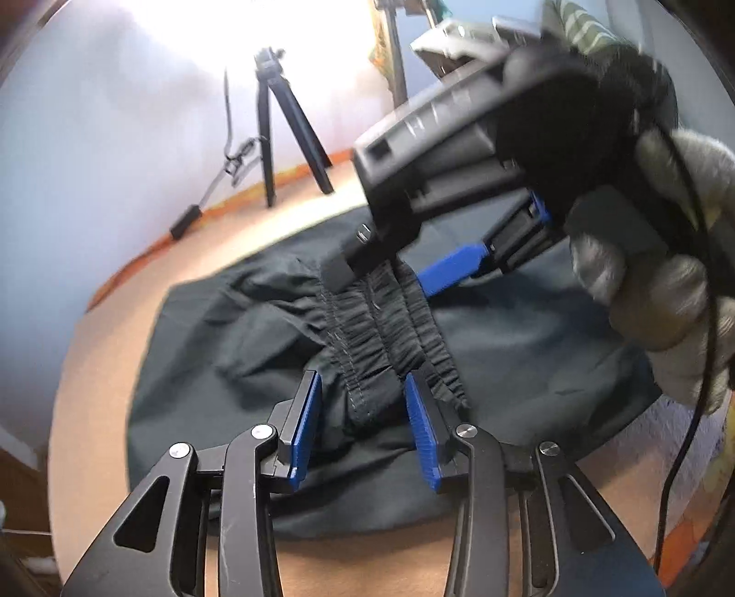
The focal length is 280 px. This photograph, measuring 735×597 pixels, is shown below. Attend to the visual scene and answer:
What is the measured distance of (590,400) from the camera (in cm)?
10.0

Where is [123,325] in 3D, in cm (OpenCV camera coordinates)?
(-28.2, 2.7, 24.6)

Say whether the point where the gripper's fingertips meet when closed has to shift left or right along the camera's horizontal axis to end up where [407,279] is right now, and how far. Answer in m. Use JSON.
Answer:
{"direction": "right", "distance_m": 0.030}

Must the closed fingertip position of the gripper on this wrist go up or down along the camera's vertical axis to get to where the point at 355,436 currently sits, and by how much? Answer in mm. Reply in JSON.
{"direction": "down", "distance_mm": 30}

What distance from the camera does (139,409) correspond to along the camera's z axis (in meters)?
0.162

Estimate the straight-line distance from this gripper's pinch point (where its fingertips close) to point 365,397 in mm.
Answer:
11

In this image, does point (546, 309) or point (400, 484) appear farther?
point (546, 309)

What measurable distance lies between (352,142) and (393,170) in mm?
428

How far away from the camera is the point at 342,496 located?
0.106m

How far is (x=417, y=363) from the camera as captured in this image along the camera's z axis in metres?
0.139

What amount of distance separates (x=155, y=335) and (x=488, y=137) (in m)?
0.284

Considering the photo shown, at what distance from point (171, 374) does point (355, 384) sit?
15.4 centimetres

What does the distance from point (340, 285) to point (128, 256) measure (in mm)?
472

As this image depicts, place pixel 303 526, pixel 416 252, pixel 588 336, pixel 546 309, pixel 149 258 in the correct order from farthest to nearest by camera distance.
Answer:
pixel 149 258, pixel 416 252, pixel 546 309, pixel 588 336, pixel 303 526

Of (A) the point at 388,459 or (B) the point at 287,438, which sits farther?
(A) the point at 388,459

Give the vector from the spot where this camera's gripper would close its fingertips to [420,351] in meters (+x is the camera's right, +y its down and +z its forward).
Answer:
(0.032, -0.010, 0.010)

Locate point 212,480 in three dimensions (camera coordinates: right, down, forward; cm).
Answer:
(-4.2, 5.1, 6.1)

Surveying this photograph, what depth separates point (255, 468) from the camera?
6.0 centimetres

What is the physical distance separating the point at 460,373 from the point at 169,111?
0.468 metres

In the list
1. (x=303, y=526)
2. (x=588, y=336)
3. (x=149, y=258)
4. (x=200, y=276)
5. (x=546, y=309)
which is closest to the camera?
(x=303, y=526)

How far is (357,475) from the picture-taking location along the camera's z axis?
111mm

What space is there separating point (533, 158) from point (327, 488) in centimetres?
15.3

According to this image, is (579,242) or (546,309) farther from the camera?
(546,309)

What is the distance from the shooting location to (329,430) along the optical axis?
12.4 centimetres

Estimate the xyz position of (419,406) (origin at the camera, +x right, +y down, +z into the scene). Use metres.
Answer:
(0.021, 0.036, 0.092)

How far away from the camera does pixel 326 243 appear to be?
23.2 centimetres

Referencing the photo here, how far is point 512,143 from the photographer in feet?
0.189
